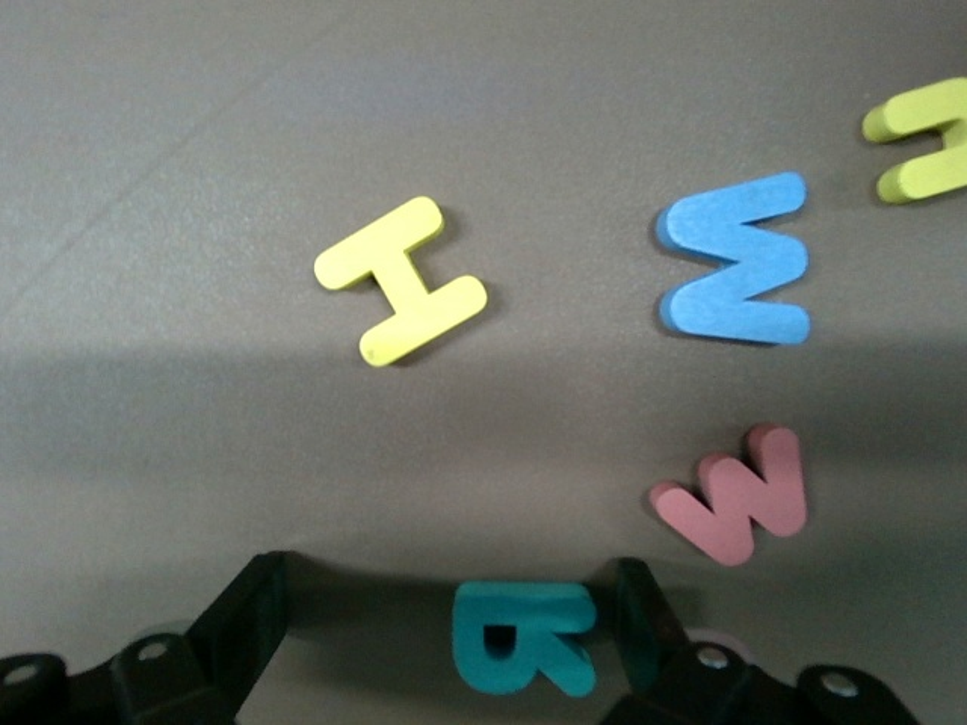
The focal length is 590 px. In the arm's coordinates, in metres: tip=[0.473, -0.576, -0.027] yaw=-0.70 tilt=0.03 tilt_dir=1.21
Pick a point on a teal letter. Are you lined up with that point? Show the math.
Teal letter: pixel (522, 635)
Where the gripper would land: (451, 590)
Offset right in the image ≈ 0.019 m
Offset up in the image ≈ 0.001 m
Image right, in the arm's axes = (cos(yaw), sin(yaw)) = (cos(-0.70), sin(-0.70)) = (0.765, -0.644)
Image up, in the arm's axes = (-sin(yaw), cos(yaw)) = (0.644, 0.765)
Move = offset right × image right + offset up × image up = 0.019 × (0.765, -0.644) + 0.001 × (0.644, 0.765) = (0.015, -0.011) m
New position = tip + move = (0.473, -0.576) + (0.015, -0.011) = (0.488, -0.587) m
Length of the move = √(0.015² + (-0.011)²) = 0.019 m
Lined up (within 0.02 m)? 0.019 < 0.02, so yes
